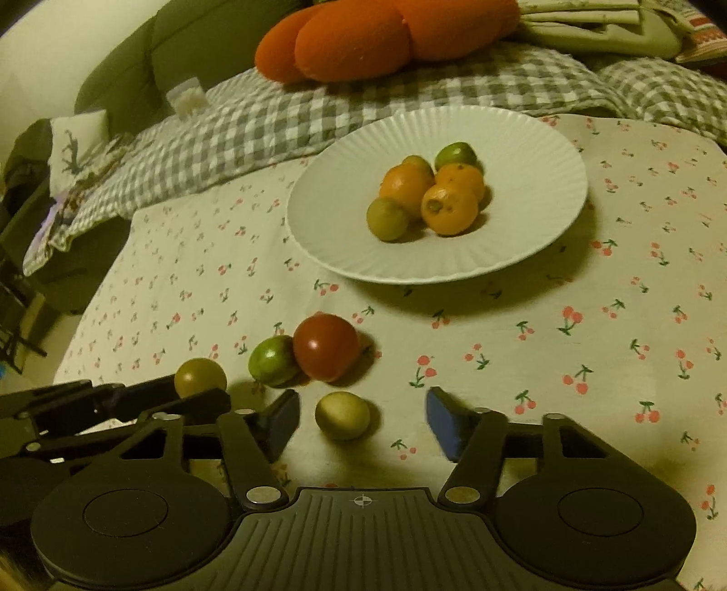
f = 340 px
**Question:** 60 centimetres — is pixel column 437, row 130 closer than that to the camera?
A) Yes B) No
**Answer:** A) Yes

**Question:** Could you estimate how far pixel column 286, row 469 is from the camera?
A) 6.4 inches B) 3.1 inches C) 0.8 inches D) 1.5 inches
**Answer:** A) 6.4 inches

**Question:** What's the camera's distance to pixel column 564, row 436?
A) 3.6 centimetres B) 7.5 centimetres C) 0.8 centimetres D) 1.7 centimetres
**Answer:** B) 7.5 centimetres

